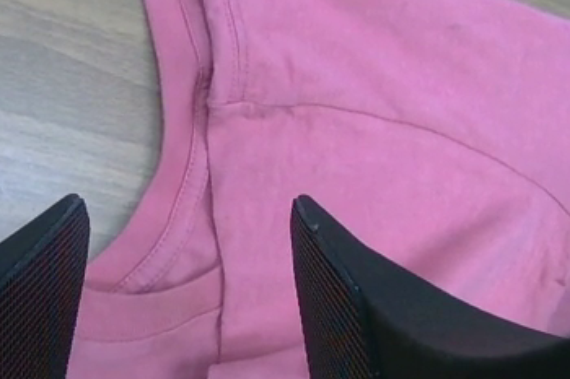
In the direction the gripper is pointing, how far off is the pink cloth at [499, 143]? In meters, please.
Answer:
0.127
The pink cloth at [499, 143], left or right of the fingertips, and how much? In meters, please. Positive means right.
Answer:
0.159
